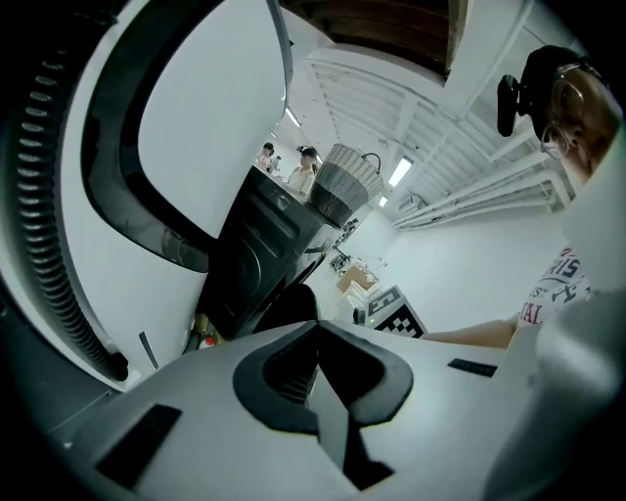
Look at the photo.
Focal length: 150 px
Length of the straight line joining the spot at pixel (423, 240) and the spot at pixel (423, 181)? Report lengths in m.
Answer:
1.30
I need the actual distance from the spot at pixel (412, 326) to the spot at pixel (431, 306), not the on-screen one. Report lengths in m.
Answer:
1.84
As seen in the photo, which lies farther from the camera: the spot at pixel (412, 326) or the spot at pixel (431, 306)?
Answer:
spot at pixel (431, 306)
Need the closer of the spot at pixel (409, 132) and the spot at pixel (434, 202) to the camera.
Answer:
spot at pixel (409, 132)
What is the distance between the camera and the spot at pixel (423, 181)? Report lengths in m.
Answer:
2.42
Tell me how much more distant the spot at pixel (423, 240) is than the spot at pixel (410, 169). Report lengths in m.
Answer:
0.65
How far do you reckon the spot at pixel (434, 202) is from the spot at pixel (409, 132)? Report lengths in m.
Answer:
1.75
